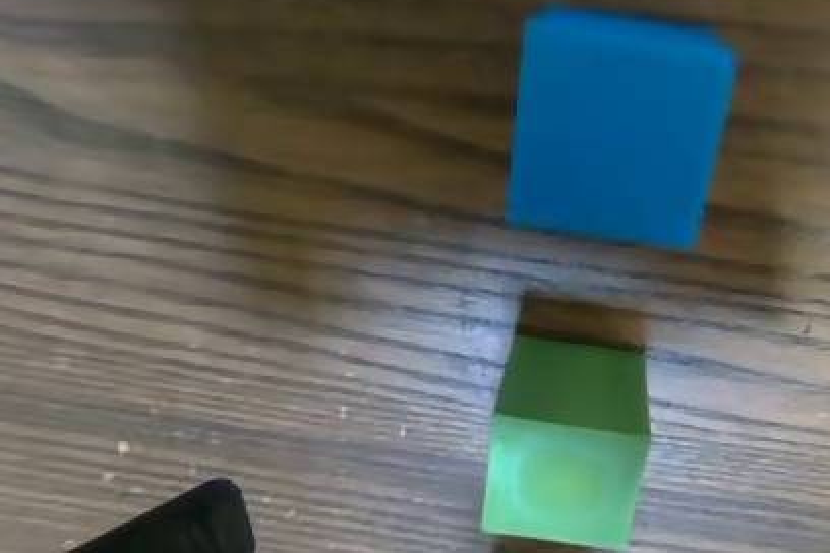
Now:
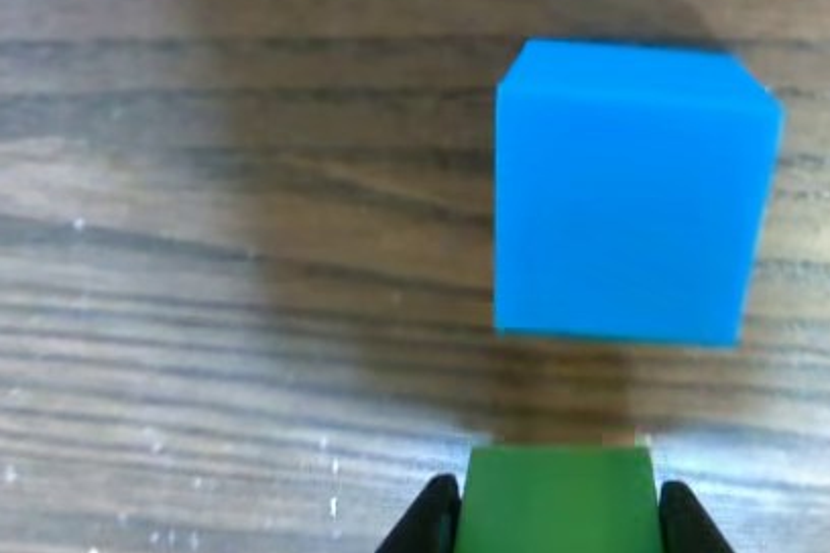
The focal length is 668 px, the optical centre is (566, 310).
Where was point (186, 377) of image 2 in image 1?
[228, 281]
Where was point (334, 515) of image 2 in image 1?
[342, 422]
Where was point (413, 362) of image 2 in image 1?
[427, 280]
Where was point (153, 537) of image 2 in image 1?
[178, 432]
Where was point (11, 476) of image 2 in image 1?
[61, 366]
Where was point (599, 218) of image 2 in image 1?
[594, 135]
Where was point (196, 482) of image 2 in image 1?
[224, 382]
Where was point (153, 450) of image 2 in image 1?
[189, 348]
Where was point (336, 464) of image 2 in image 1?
[350, 371]
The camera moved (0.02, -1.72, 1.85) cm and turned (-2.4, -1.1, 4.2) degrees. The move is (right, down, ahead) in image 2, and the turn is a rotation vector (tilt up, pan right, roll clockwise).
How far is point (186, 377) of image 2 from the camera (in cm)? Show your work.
Match in image 1: (228, 281)
Lens distortion: small
With the camera's turn undone = (228, 281) rotated by (2.4, 1.1, -4.2) degrees = (241, 278)
Shift in y = 278 - 377 = -99 px
Pixels from centre = 278 - 310 = -32 px
Depth = (focal length * move down - pixels from centre * move ahead) / shift = (668 * (-1.72) - (-32) * 1.85) / (-99) = (-1148.96 - (-59.2)) / (-99) = -1089.76 / (-99) = 11.0 cm
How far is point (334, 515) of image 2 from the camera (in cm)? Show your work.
Match in image 1: (342, 422)
Lens distortion: small
With the camera's turn undone = (342, 422) rotated by (2.4, 1.1, -4.2) degrees = (365, 408)
Shift in y = 408 - 515 = -107 px
Pixels from centre = 408 - 310 = 98 px
Depth = (focal length * move down - pixels from centre * move ahead) / shift = (668 * (-1.72) - 98 * 1.85) / (-107) = (-1148.96 - 181.3) / (-107) = -1330.26 / (-107) = 12.4 cm
